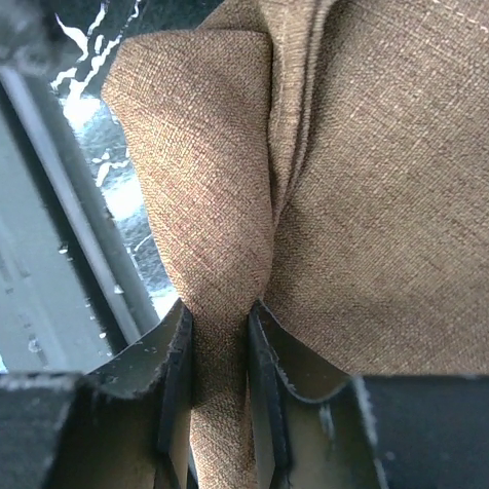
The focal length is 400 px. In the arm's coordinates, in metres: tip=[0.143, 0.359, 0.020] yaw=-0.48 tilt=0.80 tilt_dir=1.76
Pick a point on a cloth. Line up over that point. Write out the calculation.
Cloth: at (342, 158)
Spot straight below the gripper: (236, 294)
Error right in the image ~ 0.039 m
Error up in the image ~ 0.052 m
Image right, in the arm's axes = (cos(yaw), sin(yaw)) = (cos(-0.48), sin(-0.48)) = (0.887, -0.462)
Image up, in the arm's axes = (-sin(yaw), cos(yaw)) = (0.462, 0.887)
Move = error right * image right + error up * image up = 0.039 * (0.887, -0.462) + 0.052 * (0.462, 0.887) = (0.059, 0.028) m
New position = tip + move = (0.143, 0.359) + (0.059, 0.028) = (0.202, 0.387) m
Distance to move = sqrt(0.059**2 + 0.028**2) = 0.065 m
Lined up before the move (within 0.02 m)? 0.065 >= 0.02, so no
